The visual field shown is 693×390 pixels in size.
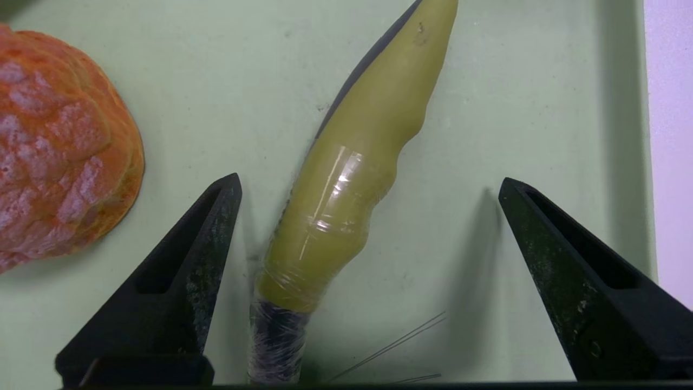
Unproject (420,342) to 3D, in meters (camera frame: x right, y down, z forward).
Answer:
(0.029, 0.056, 0.135)

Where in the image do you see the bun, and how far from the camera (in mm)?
(60, 157), 89 mm

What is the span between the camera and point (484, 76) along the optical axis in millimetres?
131

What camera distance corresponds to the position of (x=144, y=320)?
6.7 centimetres

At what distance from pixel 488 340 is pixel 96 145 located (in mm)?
150

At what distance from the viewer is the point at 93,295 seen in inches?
5.13

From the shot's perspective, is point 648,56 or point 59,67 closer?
point 59,67

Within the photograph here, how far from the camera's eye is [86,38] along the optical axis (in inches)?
4.94

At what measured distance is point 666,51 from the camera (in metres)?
0.13

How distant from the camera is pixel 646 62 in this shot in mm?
134

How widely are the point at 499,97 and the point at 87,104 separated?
0.14 metres

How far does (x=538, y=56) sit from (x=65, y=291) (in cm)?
19.9

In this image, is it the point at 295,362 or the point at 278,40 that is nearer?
the point at 295,362

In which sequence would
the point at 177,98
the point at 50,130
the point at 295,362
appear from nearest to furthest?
the point at 50,130 → the point at 295,362 → the point at 177,98

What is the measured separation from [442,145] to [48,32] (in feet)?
0.49

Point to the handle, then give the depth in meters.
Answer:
[352, 184], 0.103 meters

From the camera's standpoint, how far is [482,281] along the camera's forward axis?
13.4 cm

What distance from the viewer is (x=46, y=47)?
98mm

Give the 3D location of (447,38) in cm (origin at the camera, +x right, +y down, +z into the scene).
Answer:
(3.2, -5.0, 10.8)
